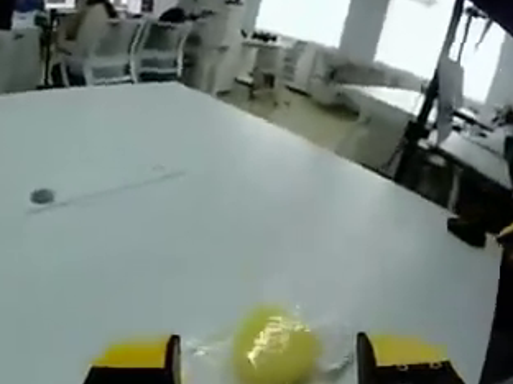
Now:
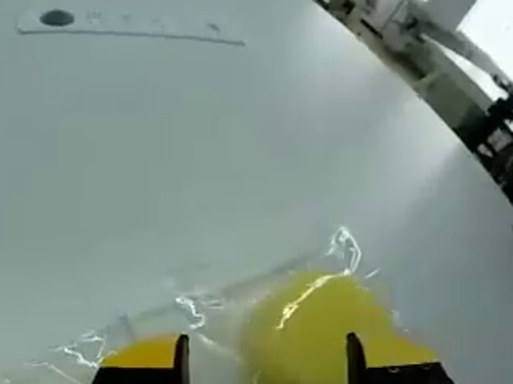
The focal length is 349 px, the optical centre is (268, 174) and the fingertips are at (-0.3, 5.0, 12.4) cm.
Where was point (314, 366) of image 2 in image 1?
[288, 366]
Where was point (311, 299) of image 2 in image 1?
[274, 327]
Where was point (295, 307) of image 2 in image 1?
[262, 335]
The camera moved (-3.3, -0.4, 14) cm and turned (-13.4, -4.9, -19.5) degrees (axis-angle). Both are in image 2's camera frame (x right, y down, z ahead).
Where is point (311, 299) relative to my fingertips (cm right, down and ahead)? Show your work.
In image 1: (274, 327)
Lens distortion: too large to triangulate
Depth ≈ 17.3 cm
Right of the camera ≈ 2.2 cm
Down from the camera ≈ 6.6 cm
Offset = (right, down, depth) − fingertips = (2.2, 6.6, 17.3) − (-0.3, 5.0, 12.4) = (2.5, 1.6, 4.9) cm
Between the fingers? no
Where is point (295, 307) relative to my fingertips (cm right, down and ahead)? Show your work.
In image 1: (262, 335)
Lens distortion: too large to triangulate
Depth ≈ 16.7 cm
Right of the camera ≈ 1.3 cm
Down from the camera ≈ 6.8 cm
Offset = (right, down, depth) − fingertips = (1.3, 6.8, 16.7) − (-0.3, 5.0, 12.4) = (1.6, 1.8, 4.3) cm
Between the fingers? no
